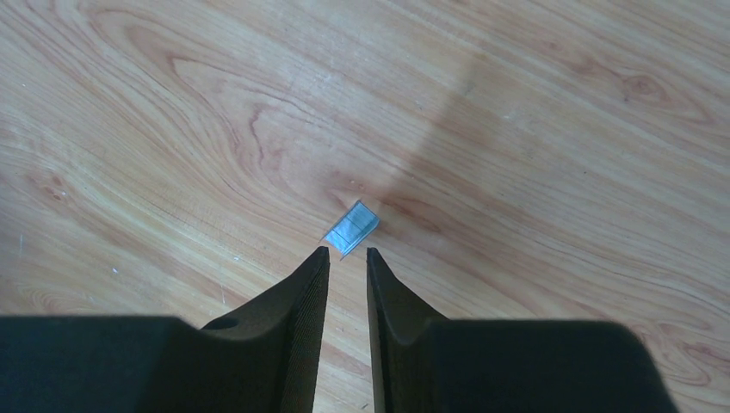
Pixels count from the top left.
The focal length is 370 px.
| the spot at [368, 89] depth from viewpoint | 13.3 centimeters |
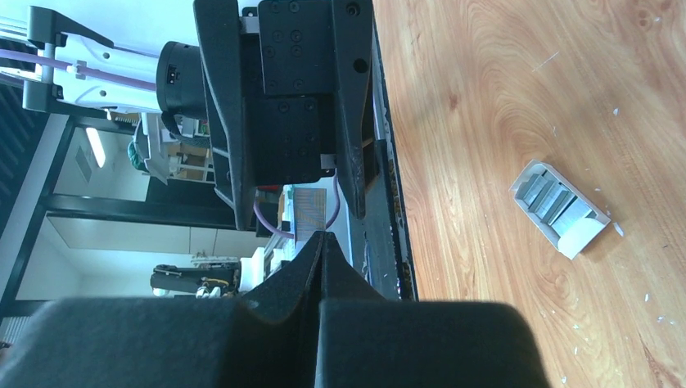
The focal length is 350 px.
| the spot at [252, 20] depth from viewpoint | 18.1 centimeters |
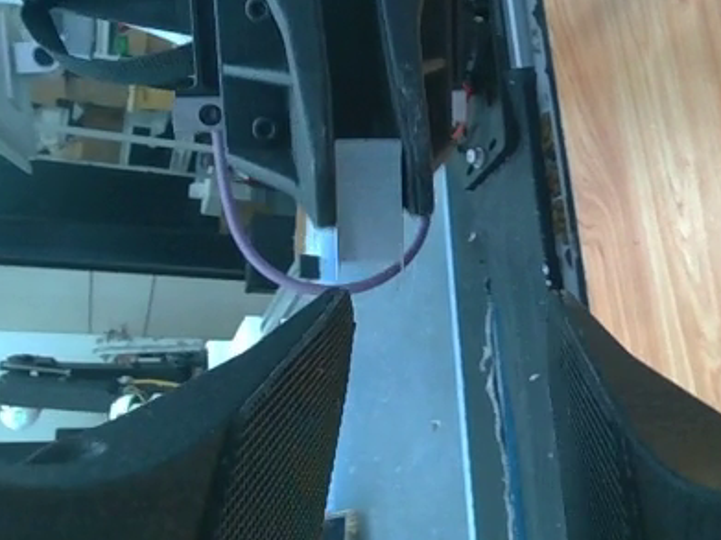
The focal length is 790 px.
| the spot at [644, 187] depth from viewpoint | 34.9 centimeters |
